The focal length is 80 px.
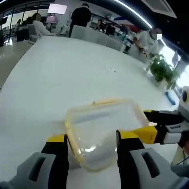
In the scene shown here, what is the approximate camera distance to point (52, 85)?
0.764 feet

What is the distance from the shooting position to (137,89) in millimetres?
412

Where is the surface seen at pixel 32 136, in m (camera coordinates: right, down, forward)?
(-0.131, 0.090, 0.122)

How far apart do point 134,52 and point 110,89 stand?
1.335m

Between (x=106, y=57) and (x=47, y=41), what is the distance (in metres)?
0.496

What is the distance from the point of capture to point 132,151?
0.194 feet

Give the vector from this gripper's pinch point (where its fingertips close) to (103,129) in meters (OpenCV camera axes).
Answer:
(0.026, 0.030, 0.053)

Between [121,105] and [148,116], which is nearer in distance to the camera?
[148,116]

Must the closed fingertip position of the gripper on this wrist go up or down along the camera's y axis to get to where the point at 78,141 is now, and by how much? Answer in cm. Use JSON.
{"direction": "down", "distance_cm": 4.3}

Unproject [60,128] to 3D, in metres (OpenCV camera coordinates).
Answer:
(-0.075, 0.076, 0.162)

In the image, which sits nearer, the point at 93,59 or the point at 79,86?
the point at 79,86

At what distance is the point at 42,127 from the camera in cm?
14.7

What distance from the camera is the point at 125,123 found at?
0.658 ft

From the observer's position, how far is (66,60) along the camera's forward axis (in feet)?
1.164

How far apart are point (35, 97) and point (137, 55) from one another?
5.053 feet

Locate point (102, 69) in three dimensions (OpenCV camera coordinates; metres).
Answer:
(0.040, -0.130, 0.412)

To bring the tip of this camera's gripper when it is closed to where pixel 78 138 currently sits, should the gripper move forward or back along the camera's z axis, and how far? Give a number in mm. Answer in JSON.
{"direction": "forward", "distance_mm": 24}

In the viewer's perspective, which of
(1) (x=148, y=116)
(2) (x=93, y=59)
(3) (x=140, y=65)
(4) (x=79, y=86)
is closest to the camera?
(1) (x=148, y=116)

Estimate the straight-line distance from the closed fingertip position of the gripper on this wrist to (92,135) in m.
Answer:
0.052

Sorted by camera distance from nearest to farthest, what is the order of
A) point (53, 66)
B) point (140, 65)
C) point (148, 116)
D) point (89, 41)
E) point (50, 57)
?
1. point (148, 116)
2. point (53, 66)
3. point (50, 57)
4. point (89, 41)
5. point (140, 65)

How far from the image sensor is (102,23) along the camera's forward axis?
8.889ft

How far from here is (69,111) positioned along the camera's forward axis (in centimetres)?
18.3

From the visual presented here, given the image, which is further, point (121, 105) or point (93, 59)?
point (93, 59)

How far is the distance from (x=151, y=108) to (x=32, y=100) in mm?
486

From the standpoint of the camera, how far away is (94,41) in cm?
82.4

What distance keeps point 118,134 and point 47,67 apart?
324 mm

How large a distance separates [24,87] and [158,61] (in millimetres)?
924
